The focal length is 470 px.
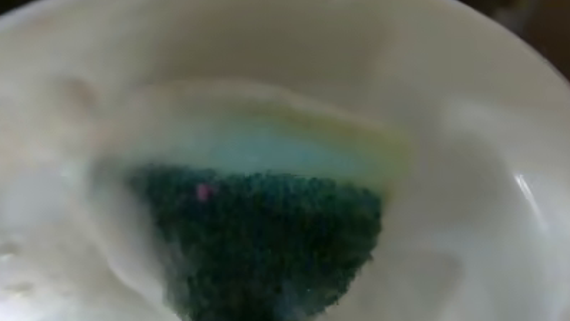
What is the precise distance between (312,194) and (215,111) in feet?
0.087

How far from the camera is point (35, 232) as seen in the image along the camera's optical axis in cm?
8.9

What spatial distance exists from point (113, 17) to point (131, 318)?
62 mm

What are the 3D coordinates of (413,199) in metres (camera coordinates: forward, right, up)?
(0.114, 0.030, -0.009)

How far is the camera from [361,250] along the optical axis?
0.107m

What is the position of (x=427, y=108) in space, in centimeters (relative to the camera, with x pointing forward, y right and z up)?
(10.7, 3.2, 1.2)

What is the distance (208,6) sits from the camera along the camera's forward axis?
0.279ft

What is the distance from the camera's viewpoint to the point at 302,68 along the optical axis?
9.6cm

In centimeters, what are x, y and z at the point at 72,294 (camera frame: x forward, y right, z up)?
(9.3, -4.4, -2.8)

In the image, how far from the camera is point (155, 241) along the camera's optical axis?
91 millimetres

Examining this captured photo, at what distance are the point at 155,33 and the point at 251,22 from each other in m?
0.018

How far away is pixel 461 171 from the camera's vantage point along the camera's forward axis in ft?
0.380

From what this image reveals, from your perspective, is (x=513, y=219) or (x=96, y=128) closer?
(x=96, y=128)

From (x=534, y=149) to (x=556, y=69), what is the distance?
0.020 m

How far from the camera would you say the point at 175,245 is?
9.0 cm

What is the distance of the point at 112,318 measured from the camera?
9.7cm

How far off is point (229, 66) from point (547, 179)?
0.289 ft

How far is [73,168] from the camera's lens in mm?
88

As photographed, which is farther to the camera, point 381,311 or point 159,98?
point 381,311

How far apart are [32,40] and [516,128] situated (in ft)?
0.357

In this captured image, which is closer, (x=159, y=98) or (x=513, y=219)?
(x=159, y=98)
